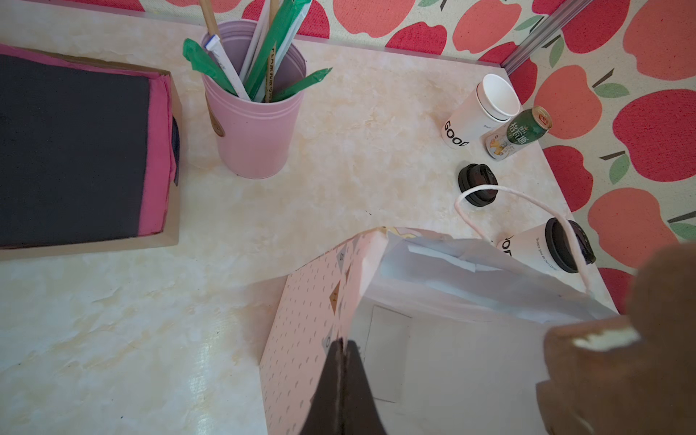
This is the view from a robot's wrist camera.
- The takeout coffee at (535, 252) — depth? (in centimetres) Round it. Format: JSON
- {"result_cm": 43}
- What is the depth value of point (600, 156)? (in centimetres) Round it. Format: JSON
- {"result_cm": 63}
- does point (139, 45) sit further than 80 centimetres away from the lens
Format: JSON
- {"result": false}
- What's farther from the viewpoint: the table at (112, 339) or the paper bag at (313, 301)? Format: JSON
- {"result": "table"}
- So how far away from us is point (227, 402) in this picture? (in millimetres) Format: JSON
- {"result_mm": 284}
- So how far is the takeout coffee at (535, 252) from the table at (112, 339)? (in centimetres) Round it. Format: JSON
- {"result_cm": 62}
